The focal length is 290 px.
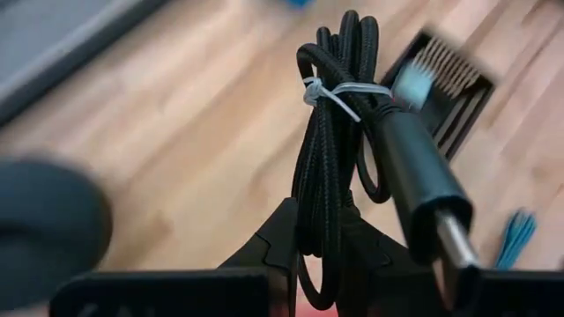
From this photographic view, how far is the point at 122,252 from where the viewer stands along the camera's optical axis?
0.299m

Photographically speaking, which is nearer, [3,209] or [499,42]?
[3,209]

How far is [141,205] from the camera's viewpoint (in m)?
0.313

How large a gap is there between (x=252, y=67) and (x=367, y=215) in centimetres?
23.7

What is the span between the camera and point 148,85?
348 mm

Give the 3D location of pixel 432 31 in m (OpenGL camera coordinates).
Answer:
(0.221, 0.194, -0.421)

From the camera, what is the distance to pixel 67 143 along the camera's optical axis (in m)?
0.318

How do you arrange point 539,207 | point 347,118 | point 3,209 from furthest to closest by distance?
point 539,207
point 3,209
point 347,118

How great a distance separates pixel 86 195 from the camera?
0.288 metres

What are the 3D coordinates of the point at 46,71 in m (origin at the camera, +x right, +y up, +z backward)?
(-0.269, 0.101, -0.319)

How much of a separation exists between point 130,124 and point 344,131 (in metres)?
0.316

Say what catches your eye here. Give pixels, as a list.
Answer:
- black coiled cable [337, 132]

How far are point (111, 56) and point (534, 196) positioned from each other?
0.578 m

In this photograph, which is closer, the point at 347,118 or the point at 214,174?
the point at 347,118

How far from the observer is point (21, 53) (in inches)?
13.10

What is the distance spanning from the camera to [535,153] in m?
0.395

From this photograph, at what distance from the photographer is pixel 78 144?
320 mm

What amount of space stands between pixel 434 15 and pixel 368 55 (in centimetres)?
42.5
